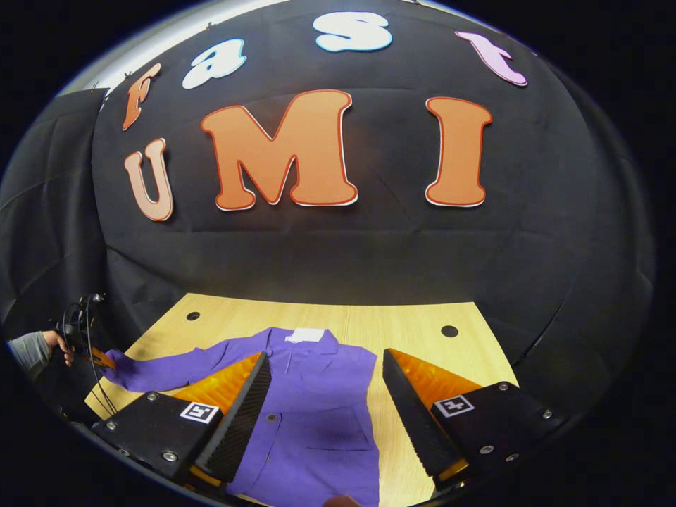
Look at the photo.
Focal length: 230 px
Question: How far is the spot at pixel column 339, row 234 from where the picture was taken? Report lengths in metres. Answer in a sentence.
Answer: Relative to the camera, the spot at pixel column 339, row 234 sits at a depth of 0.559 m.

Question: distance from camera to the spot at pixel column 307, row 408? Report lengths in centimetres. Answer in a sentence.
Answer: The depth of the spot at pixel column 307, row 408 is 34.8 cm.

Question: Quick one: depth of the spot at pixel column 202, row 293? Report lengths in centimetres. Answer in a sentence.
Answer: Seen from the camera, the spot at pixel column 202, row 293 lies at a depth of 75.1 cm.

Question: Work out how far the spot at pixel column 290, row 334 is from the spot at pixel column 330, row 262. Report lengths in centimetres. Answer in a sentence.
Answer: The segment joining the spot at pixel column 290, row 334 and the spot at pixel column 330, row 262 has a length of 25.6 cm.

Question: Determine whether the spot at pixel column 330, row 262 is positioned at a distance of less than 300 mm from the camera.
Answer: no

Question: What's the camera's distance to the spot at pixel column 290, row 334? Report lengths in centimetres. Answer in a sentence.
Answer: The spot at pixel column 290, row 334 lies at roughly 58.4 cm from the camera.

